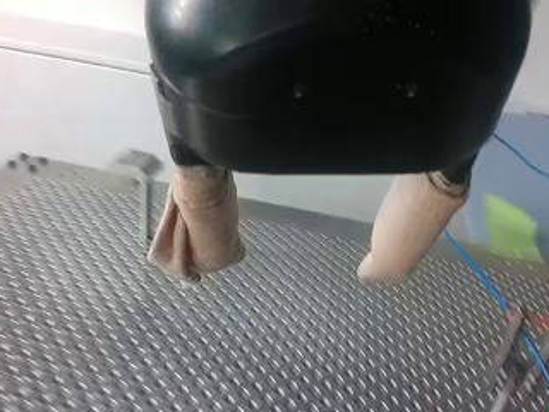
[request] I want to know how far the spot at pixel (102,151) is from the camera. Report lengths in centimetres.
[reply] I'd estimate 121.4 centimetres.
[request] I want to know how far the spot at pixel (138,81) is from the camera. Report lengths in centimetres.
[reply] I'd estimate 114.3 centimetres.
[request] I want to know how far the spot at pixel (289,392) is from the camera. Report lengths in centimetres.
[reply] I'd estimate 45.2 centimetres.
